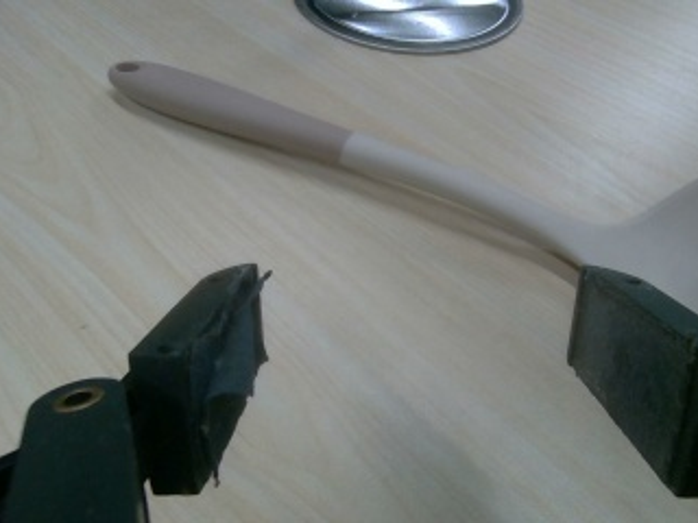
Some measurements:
What's the actual width across the smooth pinkish-brown handle near (x=195, y=99)? (Unit: centimetres)
About 2.1 centimetres
What's the range from the camera to the smooth pinkish-brown handle near (x=195, y=99)? (Unit: centimetres)
About 21.5 centimetres
